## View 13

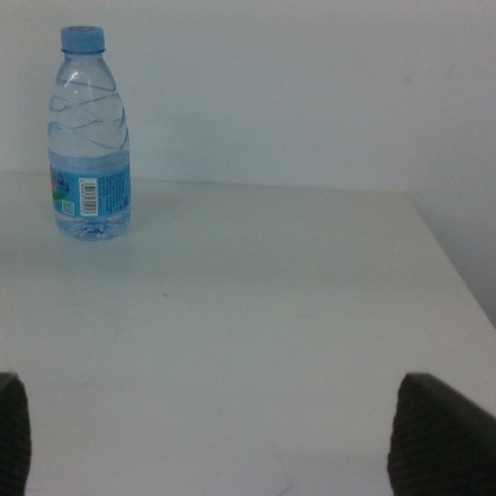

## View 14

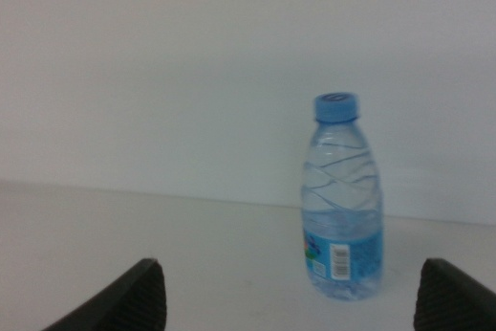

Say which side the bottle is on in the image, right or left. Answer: right
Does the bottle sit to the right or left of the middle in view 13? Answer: left
